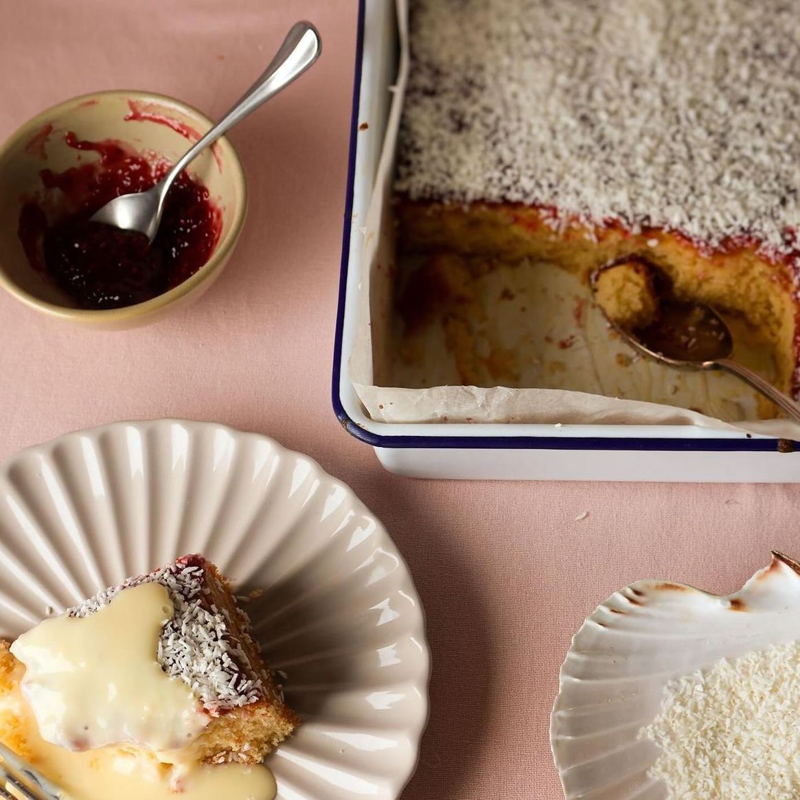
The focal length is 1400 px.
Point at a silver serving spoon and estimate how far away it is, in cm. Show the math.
Pixel: (253, 97)
Edges: (117, 227), (318, 33)
Span in the image = √((318 − 117)² + (227 − 33)²) = 279 px
Real span ≈ 10.5 cm
Distance from the camera = focal length × real span ÷ span in the image = 1400 × 10.5 ÷ 279 = 52.7 cm
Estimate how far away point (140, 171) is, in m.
0.538
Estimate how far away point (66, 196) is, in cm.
53.1
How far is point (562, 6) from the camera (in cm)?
56.3
